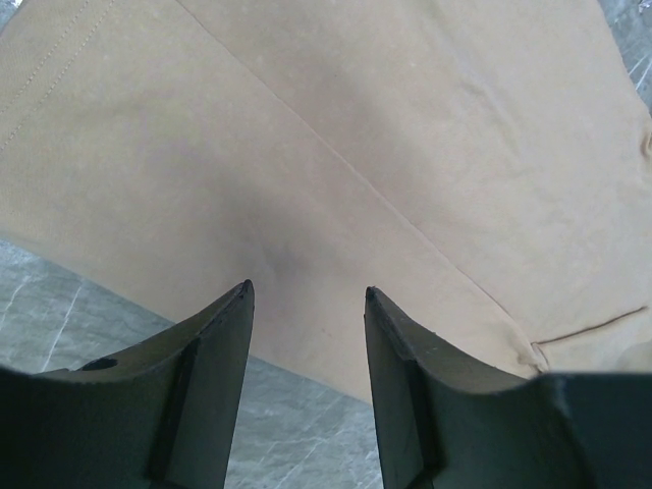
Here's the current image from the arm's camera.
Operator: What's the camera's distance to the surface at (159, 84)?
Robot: That's 17.9 cm.
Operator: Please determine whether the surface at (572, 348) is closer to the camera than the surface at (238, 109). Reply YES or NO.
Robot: NO
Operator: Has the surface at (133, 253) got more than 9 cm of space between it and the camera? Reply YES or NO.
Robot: YES
